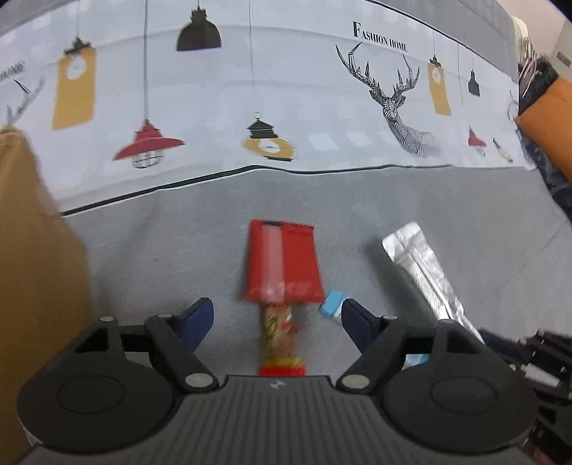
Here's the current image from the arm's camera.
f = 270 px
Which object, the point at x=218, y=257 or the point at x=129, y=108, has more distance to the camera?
the point at x=129, y=108
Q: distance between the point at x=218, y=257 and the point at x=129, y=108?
21.2 cm
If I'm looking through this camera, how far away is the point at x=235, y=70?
27.7 cm
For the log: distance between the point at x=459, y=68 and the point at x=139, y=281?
67.7 cm
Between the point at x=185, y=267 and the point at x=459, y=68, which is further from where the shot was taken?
the point at x=459, y=68
